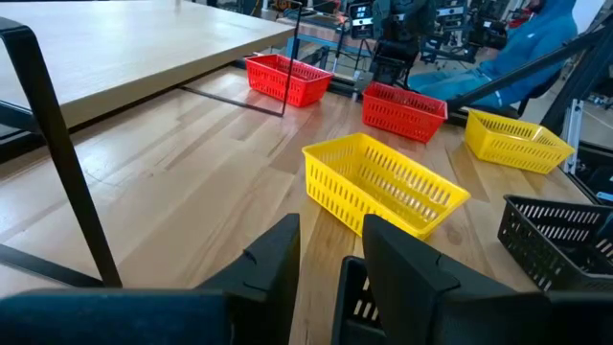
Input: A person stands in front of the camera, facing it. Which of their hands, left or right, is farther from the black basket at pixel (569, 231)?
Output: right
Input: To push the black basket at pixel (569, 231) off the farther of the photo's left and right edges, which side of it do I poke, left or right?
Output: right
